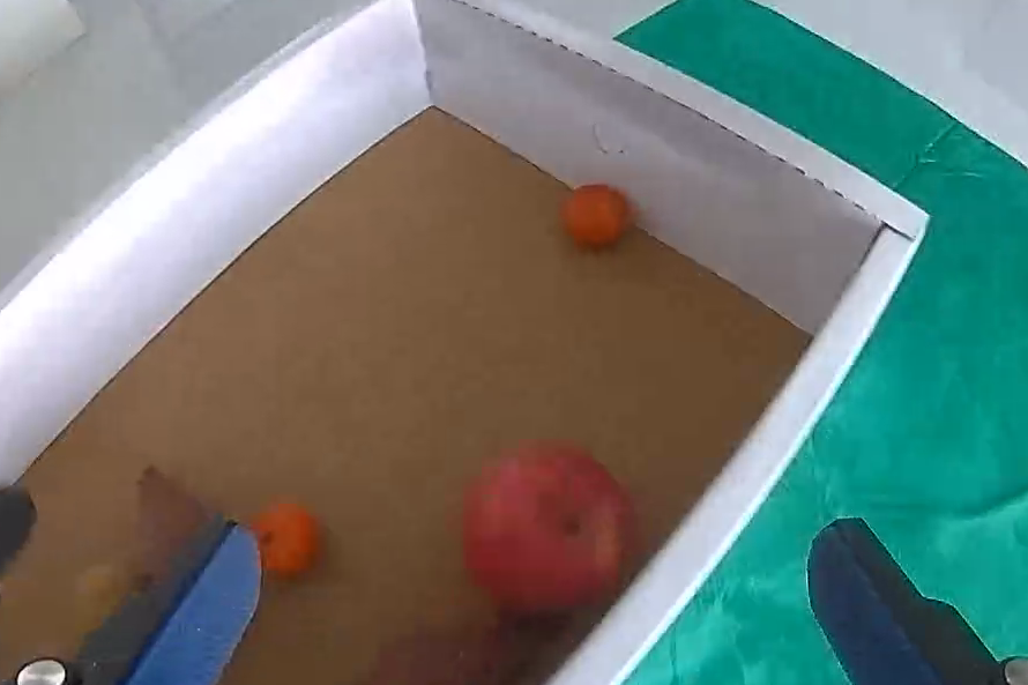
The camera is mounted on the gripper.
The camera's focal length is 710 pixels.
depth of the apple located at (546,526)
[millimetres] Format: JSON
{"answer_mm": 247}
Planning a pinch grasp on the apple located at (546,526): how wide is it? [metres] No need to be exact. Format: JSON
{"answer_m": 0.06}
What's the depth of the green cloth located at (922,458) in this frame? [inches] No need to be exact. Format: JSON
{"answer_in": 11}
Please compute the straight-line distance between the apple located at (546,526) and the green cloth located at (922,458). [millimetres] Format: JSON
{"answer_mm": 180}
